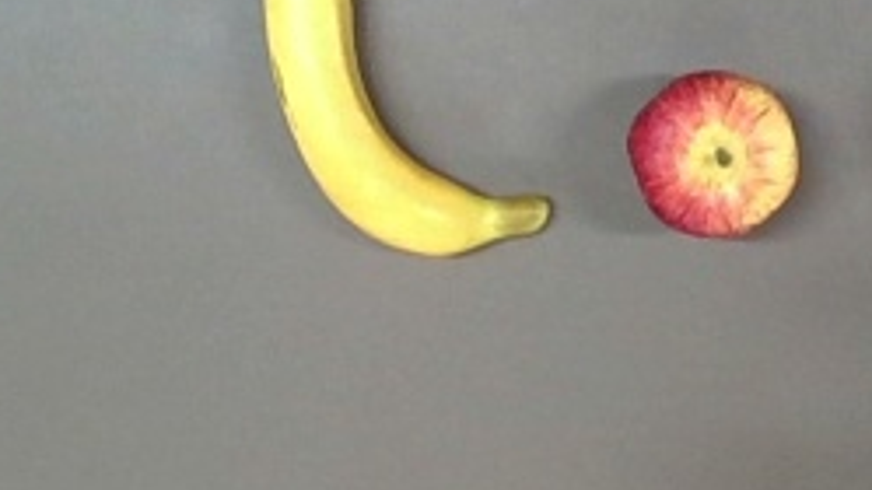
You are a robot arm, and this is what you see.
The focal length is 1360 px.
**Question:** How wide is the apple seen at (712, 138) where the fingers would close on it?
**Answer:** 70 mm.

**Question:** Give me the range from the camera to the banana.
**Answer:** 601 mm.

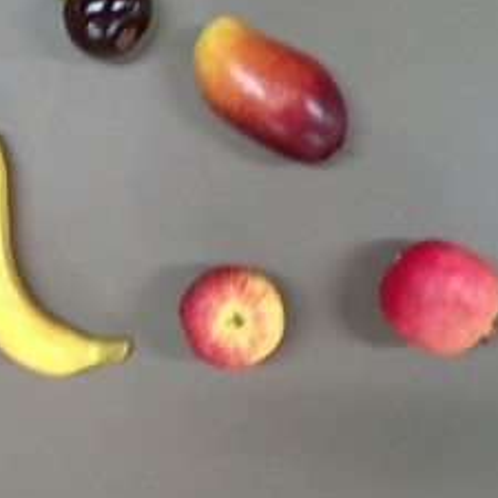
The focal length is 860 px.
**Question:** Give me the range from the camera to the apple seen at (229, 308).
**Answer:** 576 mm.

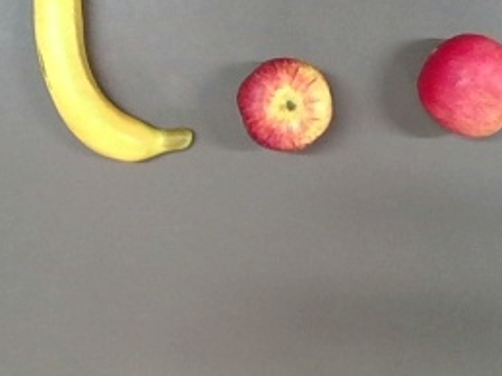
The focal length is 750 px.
**Question:** Give me the range from the camera to the banana.
**Answer:** 595 mm.

